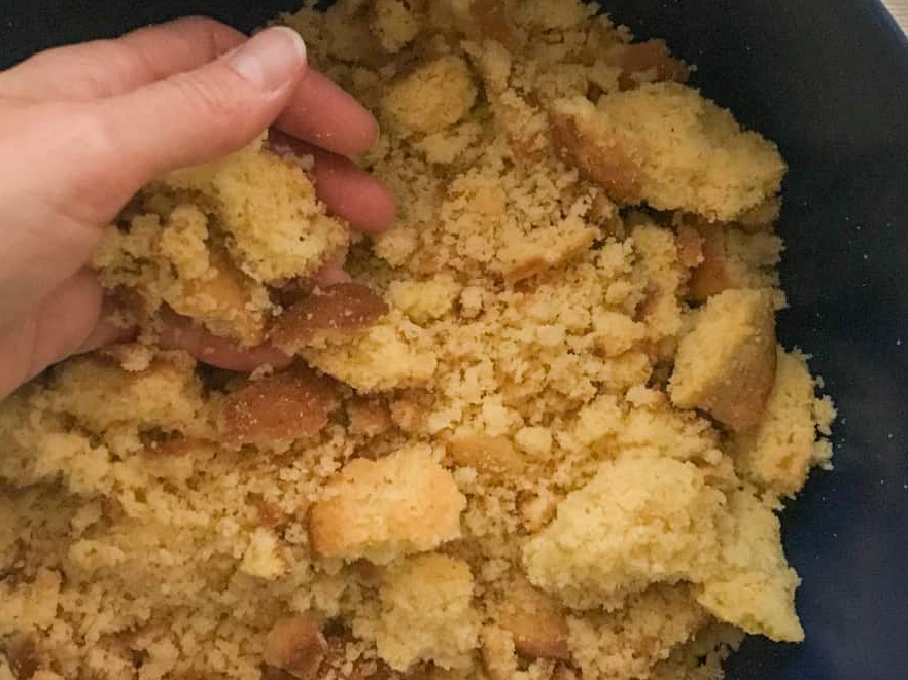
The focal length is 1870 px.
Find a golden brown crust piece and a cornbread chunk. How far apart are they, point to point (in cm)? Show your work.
Golden brown crust piece: at (728, 358), depth ≈ 45.4 cm
Cornbread chunk: at (670, 155), depth ≈ 46.2 cm
Difference across the image ≈ 5.2 cm
Depth difference = 46.2 - 45.4 = 0.8 cm
Straight-line distance = √(difference across the image² + depth difference²) = √(5.2² + 0.8²) = 5.3 cm
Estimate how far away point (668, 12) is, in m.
0.465
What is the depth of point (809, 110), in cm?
45.2
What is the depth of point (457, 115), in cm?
47.0
